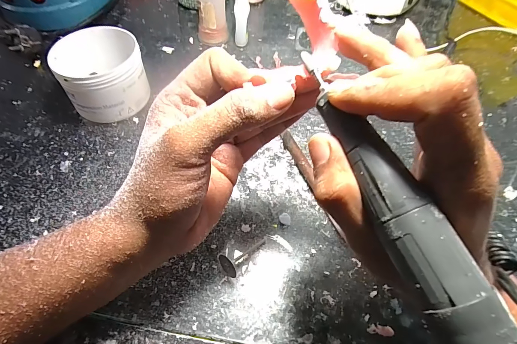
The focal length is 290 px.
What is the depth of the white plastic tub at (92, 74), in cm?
32.5
